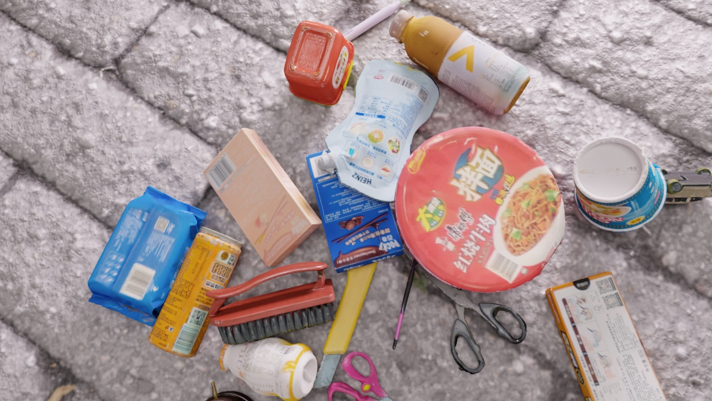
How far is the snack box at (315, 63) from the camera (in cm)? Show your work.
Edges: (329, 25), (308, 100)
Real span across the line of sight ≈ 10.1 cm
Span in the image = √((329 − 308)² + (100 − 25)²) = 78 px
Focal length ≈ 510 px
Distance from the camera = focal length × real span ÷ span in the image = 510 × 10.1 ÷ 78 = 66.0 cm
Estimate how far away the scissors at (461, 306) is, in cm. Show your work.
Edges: (421, 270), (521, 317)
Real span across the line of sight ≈ 13.2 cm
Span in the image = √((521 − 421)² + (317 − 270)²) = 110 px
Distance from the camera = focal length × real span ÷ span in the image = 510 × 13.2 ÷ 110 = 61.2 cm
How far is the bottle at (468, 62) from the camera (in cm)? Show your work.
Edges: (394, 17), (520, 96)
Real span across the line of sight ≈ 19.0 cm
Span in the image = √((520 − 394)² + (96 − 17)²) = 149 px
Distance from the camera = focal length × real span ÷ span in the image = 510 × 19.0 ÷ 149 = 65.0 cm
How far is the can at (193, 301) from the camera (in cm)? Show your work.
Edges: (223, 233), (169, 352)
Real span across the line of sight ≈ 15.5 cm
Span in the image = √((223 − 169)² + (352 − 233)²) = 131 px
Distance from the camera = focal length × real span ÷ span in the image = 510 × 15.5 ÷ 131 = 60.3 cm
